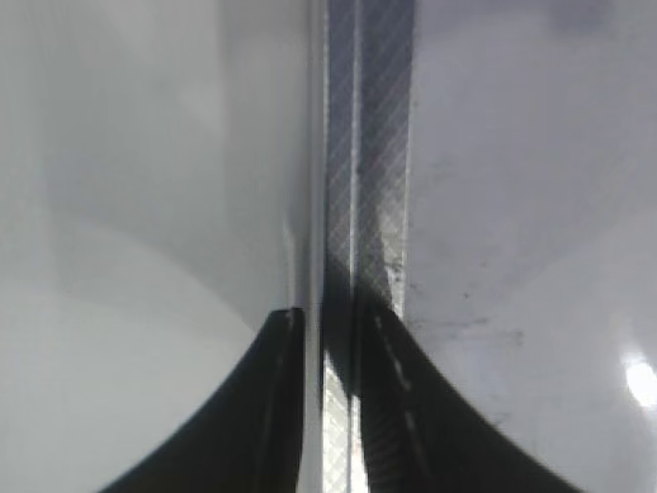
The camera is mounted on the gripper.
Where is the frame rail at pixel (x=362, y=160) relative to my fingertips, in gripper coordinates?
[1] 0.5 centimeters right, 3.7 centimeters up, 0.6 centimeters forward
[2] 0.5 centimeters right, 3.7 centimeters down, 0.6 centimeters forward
1
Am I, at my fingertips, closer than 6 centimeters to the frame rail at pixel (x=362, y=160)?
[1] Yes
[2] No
1
